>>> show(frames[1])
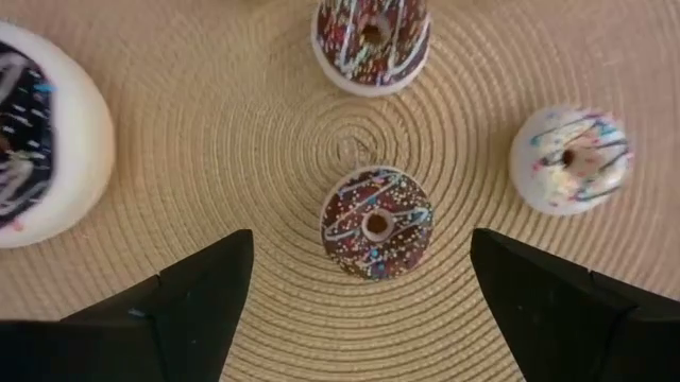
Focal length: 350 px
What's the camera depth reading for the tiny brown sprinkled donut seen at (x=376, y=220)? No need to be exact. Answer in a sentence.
The tiny brown sprinkled donut seen at (x=376, y=220) has a depth from the camera of 0.15 m.
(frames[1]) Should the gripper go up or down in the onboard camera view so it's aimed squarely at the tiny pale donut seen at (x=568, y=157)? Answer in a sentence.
To face the tiny pale donut seen at (x=568, y=157) head-on, the arm should shift in its camera frame up.
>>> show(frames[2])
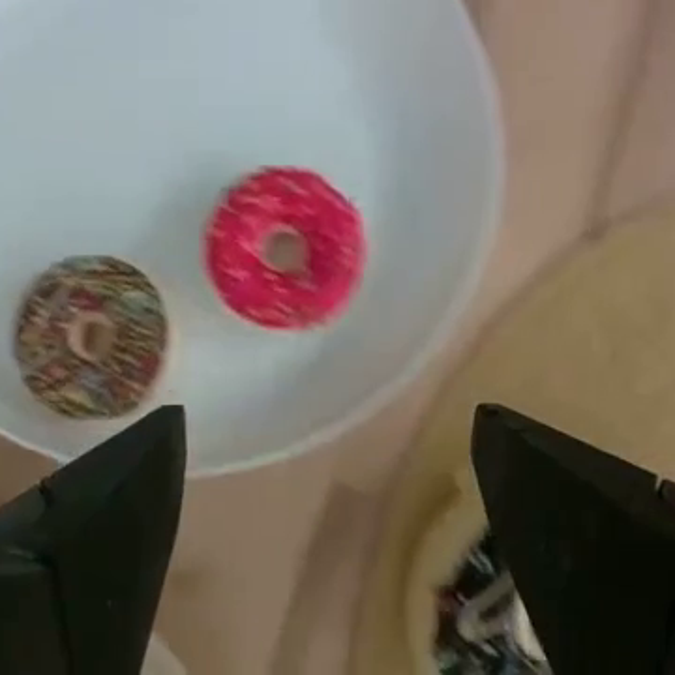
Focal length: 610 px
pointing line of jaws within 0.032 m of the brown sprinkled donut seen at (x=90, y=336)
no
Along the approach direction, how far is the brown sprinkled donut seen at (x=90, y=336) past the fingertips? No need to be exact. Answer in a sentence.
The forward offset of the brown sprinkled donut seen at (x=90, y=336) from the gripper's fingertips along the tool axis is 0.07 m.
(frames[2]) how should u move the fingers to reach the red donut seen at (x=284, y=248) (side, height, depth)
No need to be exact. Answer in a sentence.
Seen from the gripper's frame, the fingertips reach the red donut seen at (x=284, y=248) by moving 0.01 m left, 0.02 m up and 0.08 m forward.
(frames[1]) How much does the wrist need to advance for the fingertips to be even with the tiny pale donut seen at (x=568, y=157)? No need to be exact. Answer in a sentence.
Along the gripper's pointing direction, the tiny pale donut seen at (x=568, y=157) lies ahead of the fingertips by 0.05 m.
